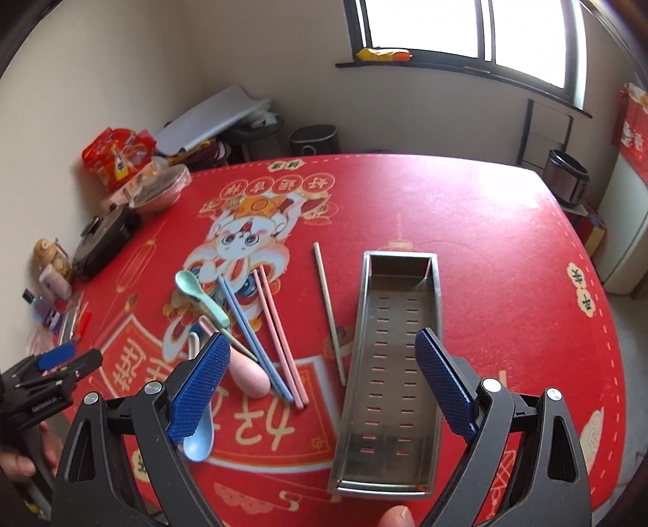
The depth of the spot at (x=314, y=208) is 46.7 cm.
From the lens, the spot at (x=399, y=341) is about 27.8 cm away.
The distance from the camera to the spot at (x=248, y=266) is 39.9 cm.
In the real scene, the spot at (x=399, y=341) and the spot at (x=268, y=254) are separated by 24.6 cm, point to point.
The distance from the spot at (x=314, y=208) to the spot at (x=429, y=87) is 101.6 cm.
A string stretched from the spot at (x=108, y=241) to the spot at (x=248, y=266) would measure 45.3 cm.
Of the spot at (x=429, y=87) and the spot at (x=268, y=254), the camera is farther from the spot at (x=429, y=87).
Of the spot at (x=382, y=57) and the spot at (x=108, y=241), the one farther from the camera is the spot at (x=382, y=57).
